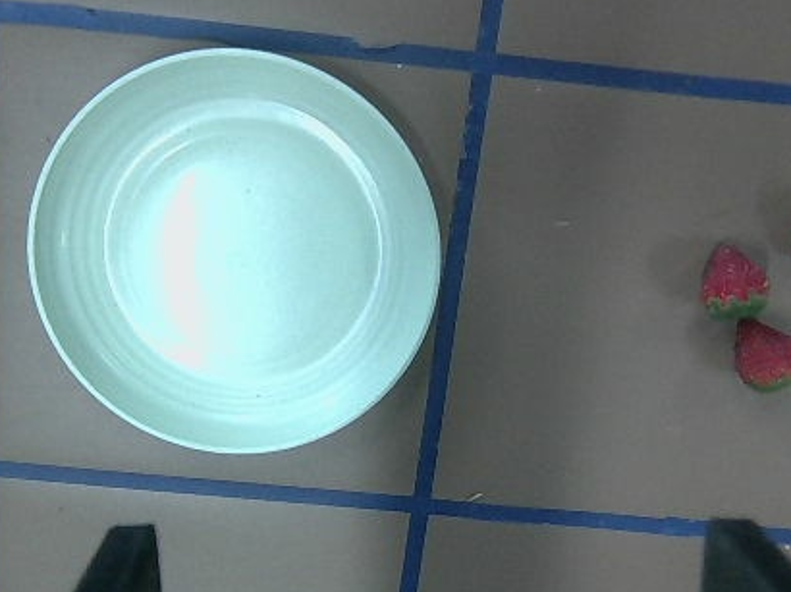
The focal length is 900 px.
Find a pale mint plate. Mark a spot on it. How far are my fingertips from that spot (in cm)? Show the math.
Where the fingertips would meet: pixel (429, 538), depth ≈ 15.9 cm
Pale mint plate: pixel (234, 243), depth ≈ 44.6 cm
Ahead = object depth − fingertip depth = 44.6 − 15.9 = 28.7 cm
Right of the fingertips ≈ -7.6 cm
Down from the fingertips ≈ -7.6 cm
Total distance = √(ahead² + right² + down²) = √(28.7² + (-7.6)² + (-7.6)²) = 30.6 cm
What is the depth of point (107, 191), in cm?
43.3
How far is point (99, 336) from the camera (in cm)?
45.0
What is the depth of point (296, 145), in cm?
43.3
